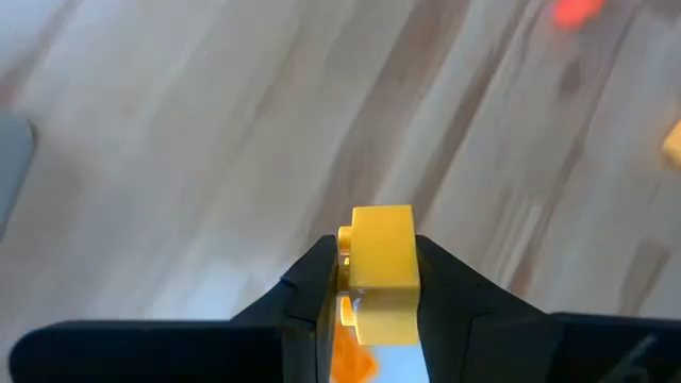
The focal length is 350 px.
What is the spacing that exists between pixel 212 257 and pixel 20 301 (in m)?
0.132

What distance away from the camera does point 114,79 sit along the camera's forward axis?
0.255m

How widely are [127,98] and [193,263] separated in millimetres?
133

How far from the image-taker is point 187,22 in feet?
0.867

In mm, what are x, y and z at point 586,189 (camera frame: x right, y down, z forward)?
(212, -4, 297)

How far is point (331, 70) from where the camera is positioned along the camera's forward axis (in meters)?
0.276

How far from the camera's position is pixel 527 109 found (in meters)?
0.294

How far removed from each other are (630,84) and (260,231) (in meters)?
0.350

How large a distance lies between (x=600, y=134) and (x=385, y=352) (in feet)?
0.867

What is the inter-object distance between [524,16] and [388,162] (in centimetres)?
17.9

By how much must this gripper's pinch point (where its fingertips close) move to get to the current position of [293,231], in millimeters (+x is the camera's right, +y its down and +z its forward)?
(-49, 9, 156)

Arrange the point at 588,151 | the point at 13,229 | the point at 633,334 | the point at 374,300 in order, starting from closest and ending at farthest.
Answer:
1. the point at 633,334
2. the point at 374,300
3. the point at 13,229
4. the point at 588,151

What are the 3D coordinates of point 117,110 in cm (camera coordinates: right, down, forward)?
(-16.8, -6.3, 25.4)

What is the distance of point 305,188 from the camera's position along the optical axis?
26.9 centimetres

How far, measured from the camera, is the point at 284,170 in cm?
26.7

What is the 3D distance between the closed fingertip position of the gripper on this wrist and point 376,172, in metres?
0.171

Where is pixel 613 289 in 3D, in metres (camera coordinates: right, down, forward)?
(0.234, 0.082, 0.295)

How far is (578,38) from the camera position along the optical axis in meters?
0.304

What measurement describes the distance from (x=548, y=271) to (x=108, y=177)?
1.171 feet

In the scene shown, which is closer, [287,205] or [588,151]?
[287,205]

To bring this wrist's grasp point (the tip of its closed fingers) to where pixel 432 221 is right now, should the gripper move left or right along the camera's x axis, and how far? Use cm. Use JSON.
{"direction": "right", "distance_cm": 6.2}

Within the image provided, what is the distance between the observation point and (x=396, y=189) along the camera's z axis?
0.277 m

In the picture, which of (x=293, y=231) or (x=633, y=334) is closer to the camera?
(x=633, y=334)

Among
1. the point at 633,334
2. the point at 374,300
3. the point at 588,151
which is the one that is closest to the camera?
the point at 633,334

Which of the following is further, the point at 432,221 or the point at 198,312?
the point at 432,221

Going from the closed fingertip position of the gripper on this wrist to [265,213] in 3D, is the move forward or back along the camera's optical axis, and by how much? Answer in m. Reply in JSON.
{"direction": "forward", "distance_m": 0.154}

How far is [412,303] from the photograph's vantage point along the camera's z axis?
91 millimetres
